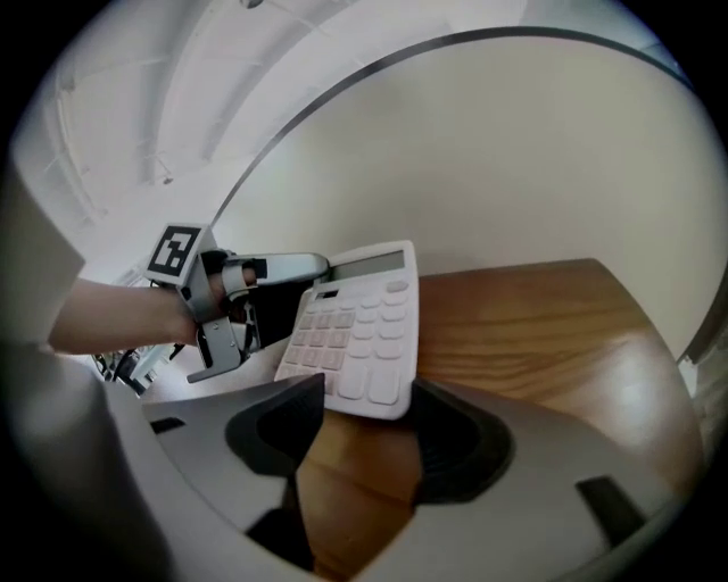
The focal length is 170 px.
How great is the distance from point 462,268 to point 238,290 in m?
0.244

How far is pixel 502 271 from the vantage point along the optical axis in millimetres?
168

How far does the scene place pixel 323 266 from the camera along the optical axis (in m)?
0.172

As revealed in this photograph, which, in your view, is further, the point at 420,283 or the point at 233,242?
the point at 233,242

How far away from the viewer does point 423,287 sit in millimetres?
205

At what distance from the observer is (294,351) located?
0.456 feet

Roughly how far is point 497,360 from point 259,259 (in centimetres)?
21.1

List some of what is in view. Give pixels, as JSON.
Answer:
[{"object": "calculator", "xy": [357, 331]}]

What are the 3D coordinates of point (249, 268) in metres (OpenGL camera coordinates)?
(-0.109, 0.021, -0.143)

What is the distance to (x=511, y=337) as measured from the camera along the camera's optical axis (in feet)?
0.351

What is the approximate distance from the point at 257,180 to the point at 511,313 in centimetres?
39.3

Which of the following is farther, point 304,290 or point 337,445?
point 304,290

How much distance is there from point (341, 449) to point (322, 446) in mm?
16

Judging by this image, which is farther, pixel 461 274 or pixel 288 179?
pixel 288 179

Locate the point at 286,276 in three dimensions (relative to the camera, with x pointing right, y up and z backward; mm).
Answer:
(-75, 13, -152)

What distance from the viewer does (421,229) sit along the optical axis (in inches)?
7.45

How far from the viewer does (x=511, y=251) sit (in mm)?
157

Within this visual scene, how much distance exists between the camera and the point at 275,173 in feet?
0.714
